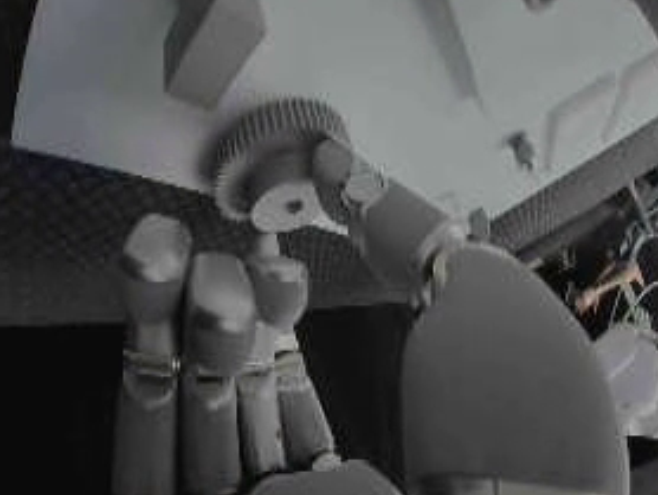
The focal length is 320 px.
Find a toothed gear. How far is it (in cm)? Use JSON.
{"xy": [278, 129], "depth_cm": 10.4}
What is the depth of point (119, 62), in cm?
6.8
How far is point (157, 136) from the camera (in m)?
0.096
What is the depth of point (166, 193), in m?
0.123
